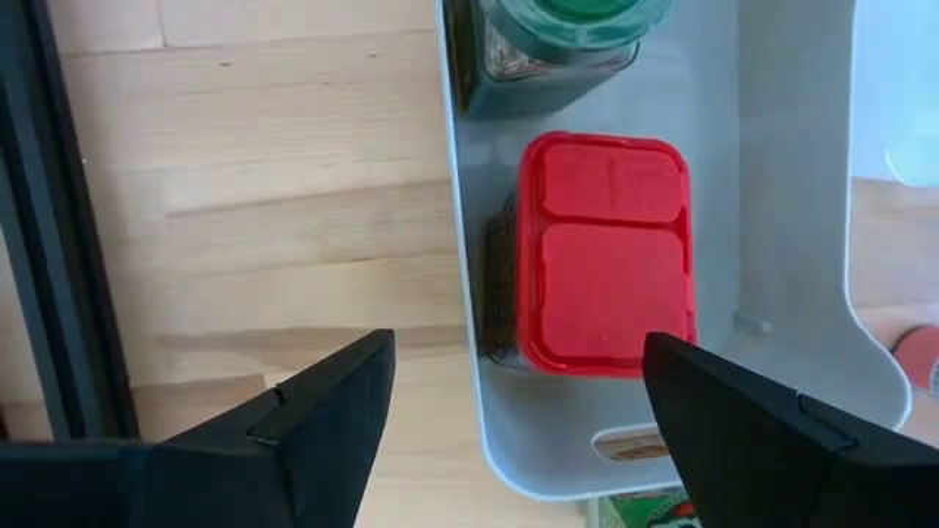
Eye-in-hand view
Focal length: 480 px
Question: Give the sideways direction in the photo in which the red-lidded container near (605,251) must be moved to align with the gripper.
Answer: left

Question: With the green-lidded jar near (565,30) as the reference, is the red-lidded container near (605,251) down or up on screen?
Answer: down

